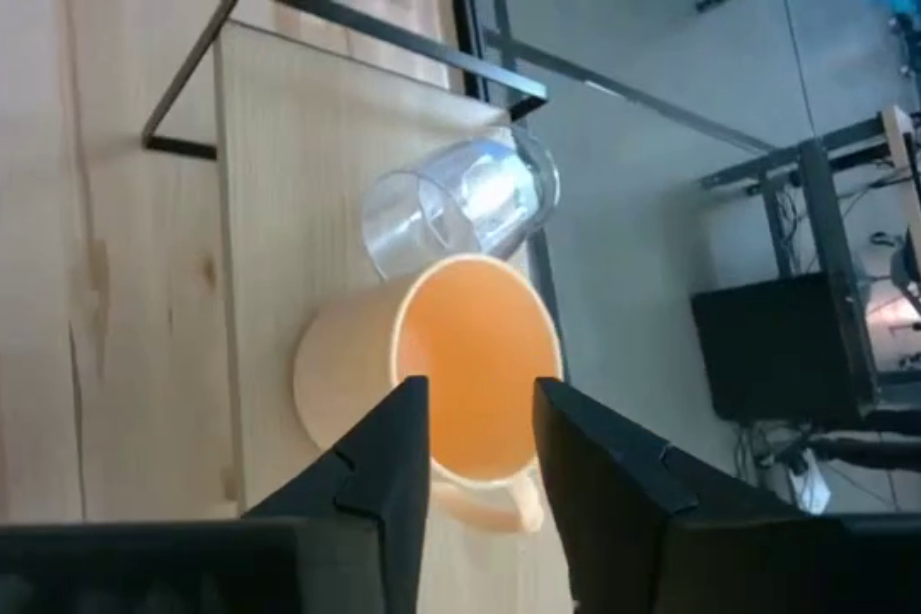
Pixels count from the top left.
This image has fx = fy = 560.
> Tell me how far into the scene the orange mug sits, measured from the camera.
0.244m
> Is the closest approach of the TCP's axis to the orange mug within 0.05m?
Yes
